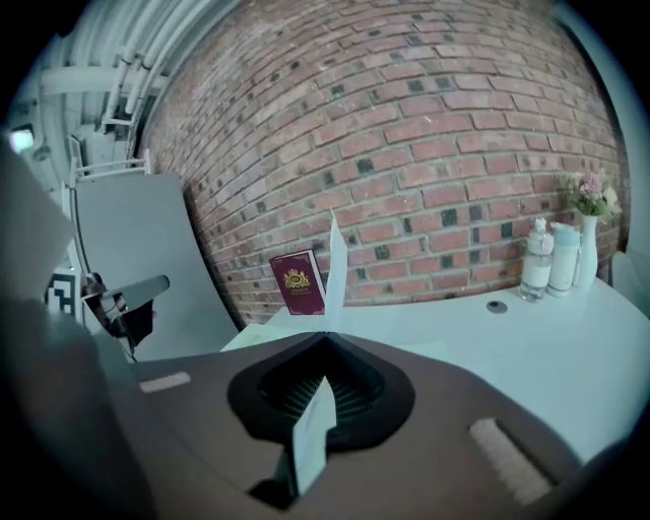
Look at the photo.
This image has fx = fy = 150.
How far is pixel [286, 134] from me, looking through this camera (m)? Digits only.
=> 0.376
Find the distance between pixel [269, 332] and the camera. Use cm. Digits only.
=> 38.1
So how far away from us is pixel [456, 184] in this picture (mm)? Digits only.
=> 286
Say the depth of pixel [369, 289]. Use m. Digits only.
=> 0.461
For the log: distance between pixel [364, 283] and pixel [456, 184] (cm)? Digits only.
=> 37.2
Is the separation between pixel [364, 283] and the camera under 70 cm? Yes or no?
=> Yes.
